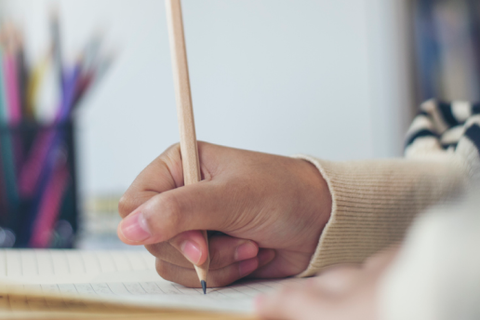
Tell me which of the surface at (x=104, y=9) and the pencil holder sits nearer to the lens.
the pencil holder
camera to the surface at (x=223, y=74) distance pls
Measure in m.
0.658m
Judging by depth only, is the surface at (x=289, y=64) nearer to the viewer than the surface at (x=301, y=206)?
no
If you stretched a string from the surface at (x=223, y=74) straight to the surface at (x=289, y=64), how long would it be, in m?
0.071m
